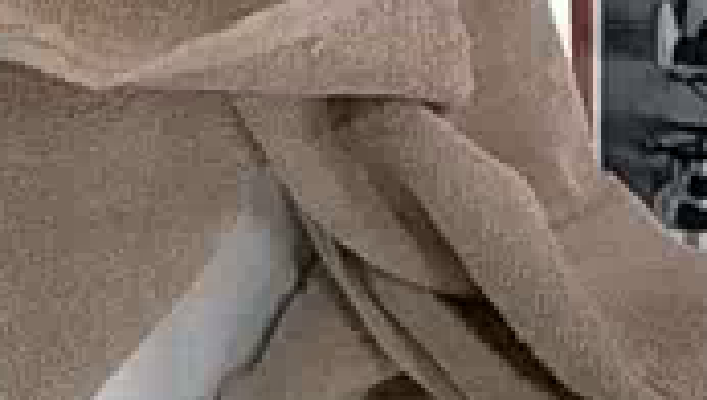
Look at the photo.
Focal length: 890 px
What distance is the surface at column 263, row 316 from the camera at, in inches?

roughly 13.6 inches

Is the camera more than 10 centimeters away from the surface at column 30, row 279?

yes

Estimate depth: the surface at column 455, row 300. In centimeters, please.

roughly 29.9 centimeters

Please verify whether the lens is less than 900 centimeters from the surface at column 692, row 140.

yes

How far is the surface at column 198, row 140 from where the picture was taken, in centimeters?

roughly 27.5 centimeters

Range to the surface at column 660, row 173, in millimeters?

roughly 4428 millimeters

